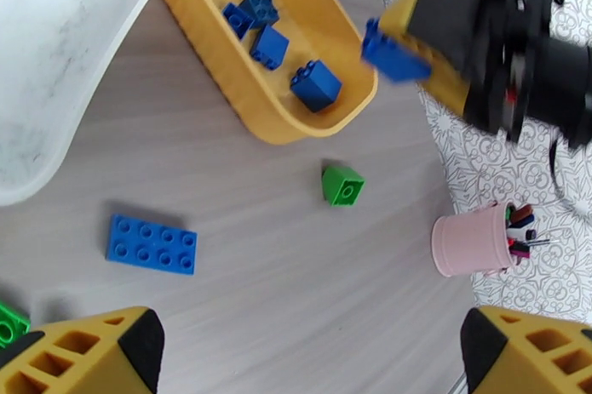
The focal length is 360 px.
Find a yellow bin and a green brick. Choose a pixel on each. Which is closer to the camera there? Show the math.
Yellow bin: pixel (213, 42), depth ≈ 27.0 cm
Green brick: pixel (342, 185), depth ≈ 35.4 cm
Depths: 27.0 < 35.4
Closer to the camera: yellow bin
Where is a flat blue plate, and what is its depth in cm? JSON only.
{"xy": [151, 244], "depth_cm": 22.0}
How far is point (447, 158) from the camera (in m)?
0.60
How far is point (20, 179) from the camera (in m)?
0.18
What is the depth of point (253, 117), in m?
0.29
